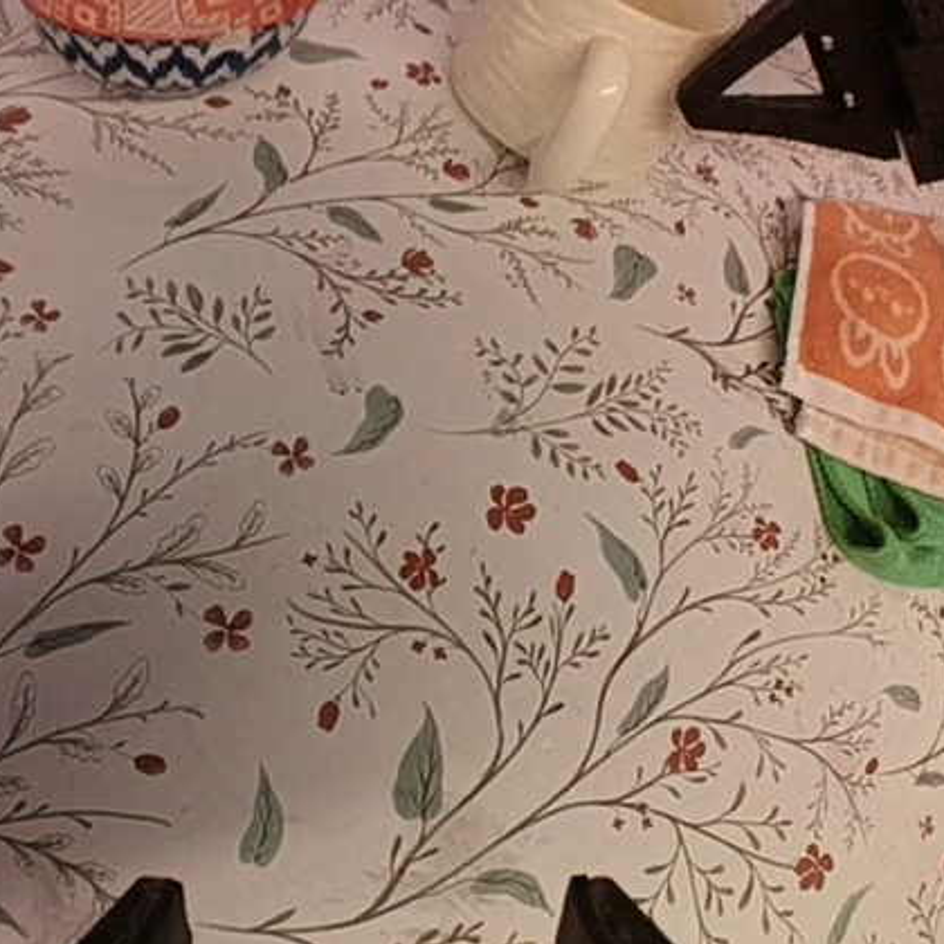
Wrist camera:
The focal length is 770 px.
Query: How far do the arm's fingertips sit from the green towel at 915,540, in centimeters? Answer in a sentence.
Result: From the end effector fingertips to the green towel at 915,540 it is 26.9 cm.
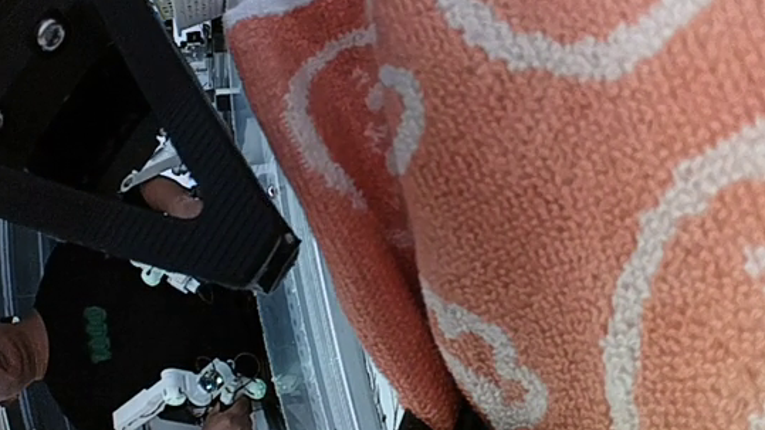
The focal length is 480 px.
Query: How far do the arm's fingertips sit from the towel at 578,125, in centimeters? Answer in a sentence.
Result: From the end effector fingertips to the towel at 578,125 it is 7.1 cm.
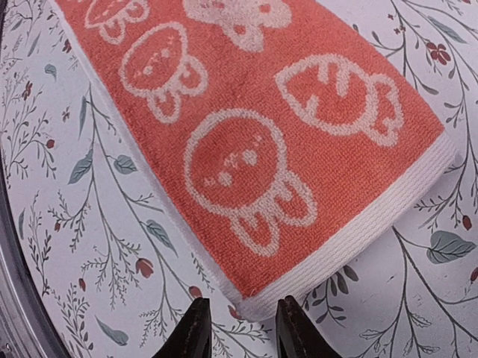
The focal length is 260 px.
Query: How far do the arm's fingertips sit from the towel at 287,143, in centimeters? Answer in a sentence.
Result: From the end effector fingertips to the towel at 287,143 it is 7.1 cm.
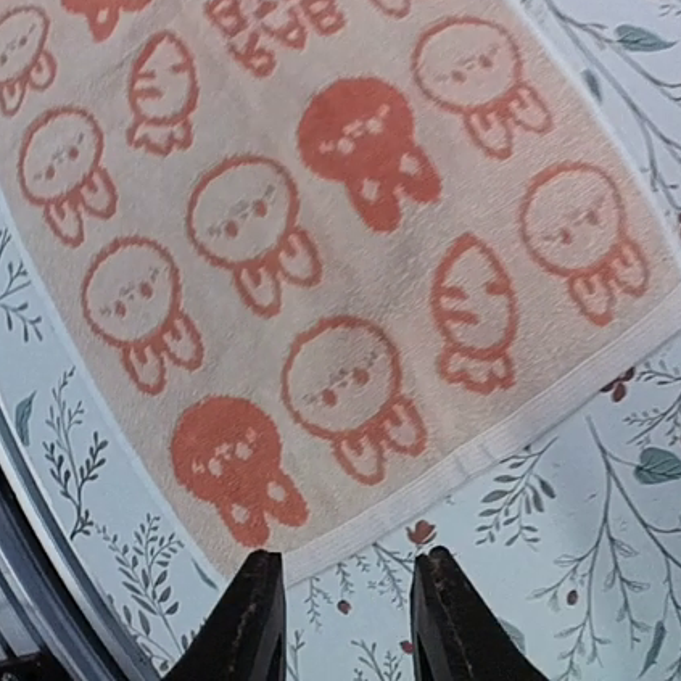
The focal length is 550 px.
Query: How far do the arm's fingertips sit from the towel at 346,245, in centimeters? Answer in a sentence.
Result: From the end effector fingertips to the towel at 346,245 it is 14.2 cm.
